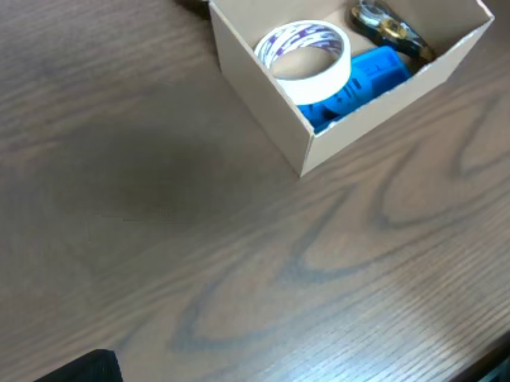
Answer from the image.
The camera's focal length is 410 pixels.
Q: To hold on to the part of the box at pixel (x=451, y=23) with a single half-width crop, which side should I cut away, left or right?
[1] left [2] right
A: [1] left
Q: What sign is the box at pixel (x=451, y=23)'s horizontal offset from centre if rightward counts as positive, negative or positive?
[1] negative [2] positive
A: [2] positive
